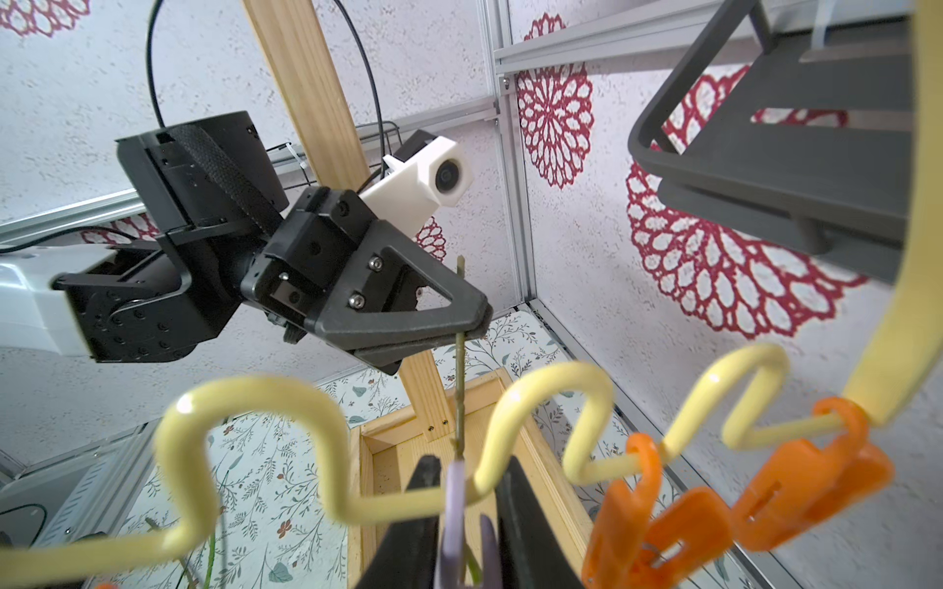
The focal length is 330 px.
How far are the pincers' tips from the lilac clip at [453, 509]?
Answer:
Straight-line range from the fingertips to the lilac clip at [453, 509]: 0.028 m.
